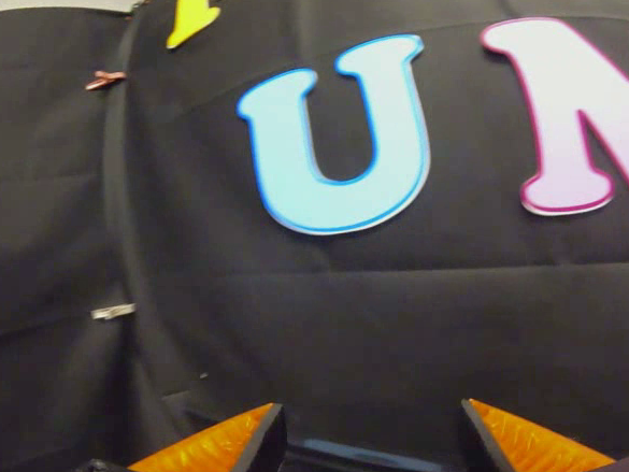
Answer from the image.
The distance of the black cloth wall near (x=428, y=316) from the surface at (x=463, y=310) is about 5.1 centimeters.
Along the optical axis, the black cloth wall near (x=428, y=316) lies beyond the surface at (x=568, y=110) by 12.4 centimeters.
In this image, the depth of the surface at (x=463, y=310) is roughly 42.2 centimeters.
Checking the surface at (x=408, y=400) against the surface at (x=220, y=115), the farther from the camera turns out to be the surface at (x=220, y=115).
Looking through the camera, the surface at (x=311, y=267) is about 54.2 centimeters away.
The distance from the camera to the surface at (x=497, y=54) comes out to 36.1 centimeters.
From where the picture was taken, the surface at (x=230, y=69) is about 60.6 centimeters away.
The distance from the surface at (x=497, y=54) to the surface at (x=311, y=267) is 44.9 centimeters.
